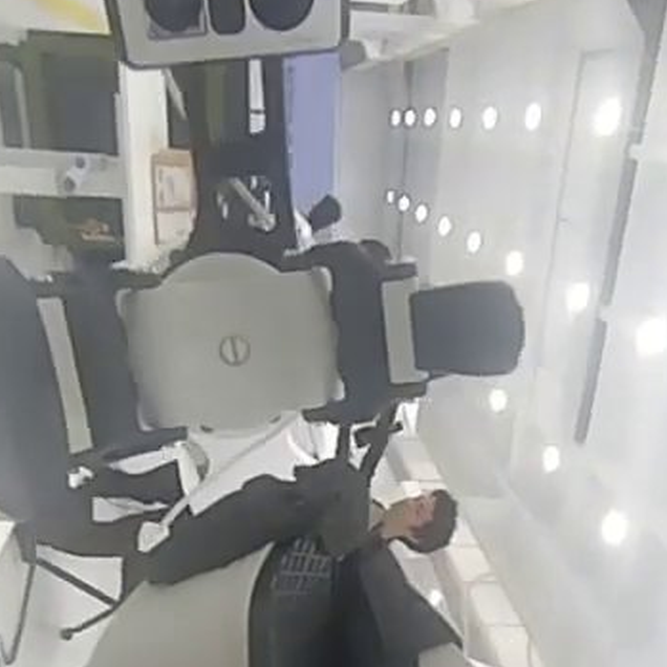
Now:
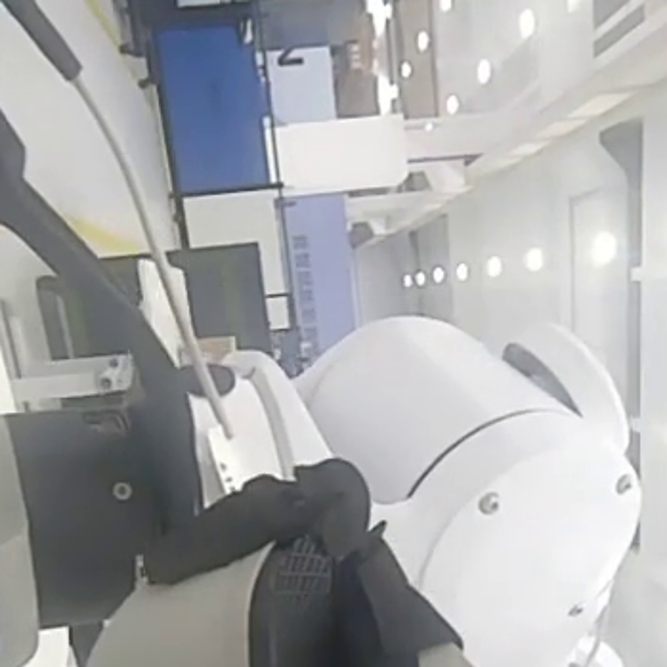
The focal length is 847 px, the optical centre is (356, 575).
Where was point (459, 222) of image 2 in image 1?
[460, 59]
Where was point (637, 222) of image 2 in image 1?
[646, 93]
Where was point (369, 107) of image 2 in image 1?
out of view
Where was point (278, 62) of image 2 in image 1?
out of view
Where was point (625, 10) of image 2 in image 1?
out of view
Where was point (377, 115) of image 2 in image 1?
out of view
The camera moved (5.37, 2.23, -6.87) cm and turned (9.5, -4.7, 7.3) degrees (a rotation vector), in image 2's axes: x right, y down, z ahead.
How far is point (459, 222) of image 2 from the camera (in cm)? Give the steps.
Same point in image 1: (460, 59)
Lens distortion: small
Without the rotation = (460, 59) rotated by (-9.5, 4.7, -7.3) degrees = (466, 219)
Parallax in x = 466 - 459 = 7 px, too small to triangulate
Estimated depth ≈ 701.8 cm
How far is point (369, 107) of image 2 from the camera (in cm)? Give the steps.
Same point in image 1: out of view, so can't triangulate
Estimated depth ≈ 632.2 cm
